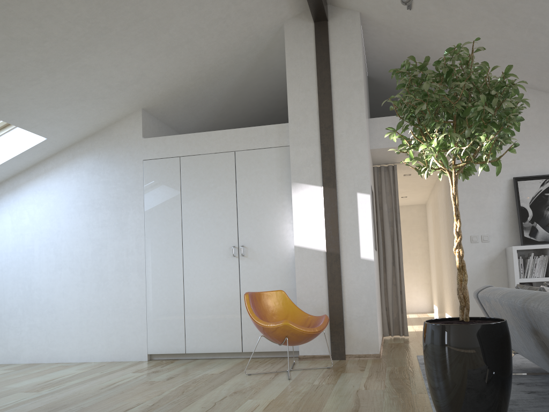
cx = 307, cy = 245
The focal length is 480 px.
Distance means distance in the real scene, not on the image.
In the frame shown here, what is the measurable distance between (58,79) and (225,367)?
311cm

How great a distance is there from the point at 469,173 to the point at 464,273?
58 cm

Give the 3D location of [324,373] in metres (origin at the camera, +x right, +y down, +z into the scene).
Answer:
(0.14, 1.09, 4.06)

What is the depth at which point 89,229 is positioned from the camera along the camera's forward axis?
17.9ft

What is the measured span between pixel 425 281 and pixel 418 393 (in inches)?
279

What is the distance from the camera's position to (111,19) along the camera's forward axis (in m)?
3.98

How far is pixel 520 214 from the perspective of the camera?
17.0ft

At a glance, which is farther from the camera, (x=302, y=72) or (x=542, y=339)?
(x=302, y=72)

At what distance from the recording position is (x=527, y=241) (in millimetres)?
5103

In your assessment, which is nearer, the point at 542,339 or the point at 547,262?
the point at 542,339

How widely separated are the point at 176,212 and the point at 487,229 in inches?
137

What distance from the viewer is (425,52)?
17.4 feet

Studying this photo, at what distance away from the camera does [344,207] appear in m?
4.81

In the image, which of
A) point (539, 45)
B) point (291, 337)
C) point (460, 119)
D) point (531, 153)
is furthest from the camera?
point (531, 153)

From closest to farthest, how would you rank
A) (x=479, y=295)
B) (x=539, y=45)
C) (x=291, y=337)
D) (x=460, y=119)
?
(x=460, y=119)
(x=479, y=295)
(x=291, y=337)
(x=539, y=45)

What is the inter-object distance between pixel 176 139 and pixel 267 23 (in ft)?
5.21

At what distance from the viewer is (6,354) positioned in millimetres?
5523

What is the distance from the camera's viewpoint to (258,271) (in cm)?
508

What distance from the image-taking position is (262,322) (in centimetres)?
403

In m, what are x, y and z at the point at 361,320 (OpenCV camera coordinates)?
(0.54, 0.74, 4.71)

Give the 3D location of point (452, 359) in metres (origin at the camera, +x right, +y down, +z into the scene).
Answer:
(0.70, 0.55, 2.30)

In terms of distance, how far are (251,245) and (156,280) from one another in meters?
1.15

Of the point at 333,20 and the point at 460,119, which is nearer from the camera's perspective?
the point at 460,119
